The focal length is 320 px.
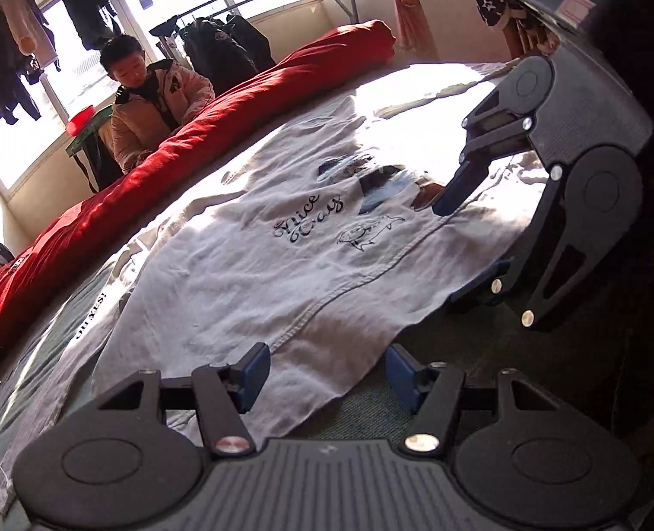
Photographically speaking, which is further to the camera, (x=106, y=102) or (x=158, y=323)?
(x=106, y=102)

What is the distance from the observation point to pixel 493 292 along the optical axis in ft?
0.437

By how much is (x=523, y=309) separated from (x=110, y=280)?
55.9 cm

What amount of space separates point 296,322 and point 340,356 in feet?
0.140

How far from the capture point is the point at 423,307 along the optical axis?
7.27 inches

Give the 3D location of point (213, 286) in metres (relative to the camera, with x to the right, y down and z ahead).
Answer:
(-0.107, 0.020, 0.292)

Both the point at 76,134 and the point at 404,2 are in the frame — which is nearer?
the point at 76,134

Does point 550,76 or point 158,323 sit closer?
point 550,76

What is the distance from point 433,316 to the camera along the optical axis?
0.182m

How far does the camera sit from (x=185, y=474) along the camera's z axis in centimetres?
4.7

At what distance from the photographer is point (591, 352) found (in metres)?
0.120

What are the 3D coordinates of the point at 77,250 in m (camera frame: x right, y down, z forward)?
(-0.621, -0.042, 0.626)

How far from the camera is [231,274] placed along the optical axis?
294 mm

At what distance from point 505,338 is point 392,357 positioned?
74 millimetres

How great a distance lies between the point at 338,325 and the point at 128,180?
0.748 metres

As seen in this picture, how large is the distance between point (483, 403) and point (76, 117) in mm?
2116

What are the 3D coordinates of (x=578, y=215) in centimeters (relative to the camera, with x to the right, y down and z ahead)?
(9.5, -2.0, 9.4)

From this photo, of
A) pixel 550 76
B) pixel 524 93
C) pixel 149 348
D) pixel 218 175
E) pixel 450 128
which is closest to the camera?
pixel 550 76

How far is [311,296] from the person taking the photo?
22.5 centimetres

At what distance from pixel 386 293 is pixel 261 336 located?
0.090 meters

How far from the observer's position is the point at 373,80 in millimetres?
781

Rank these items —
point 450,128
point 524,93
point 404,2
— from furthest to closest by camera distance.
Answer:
1. point 404,2
2. point 450,128
3. point 524,93

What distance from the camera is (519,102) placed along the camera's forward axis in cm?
13.0
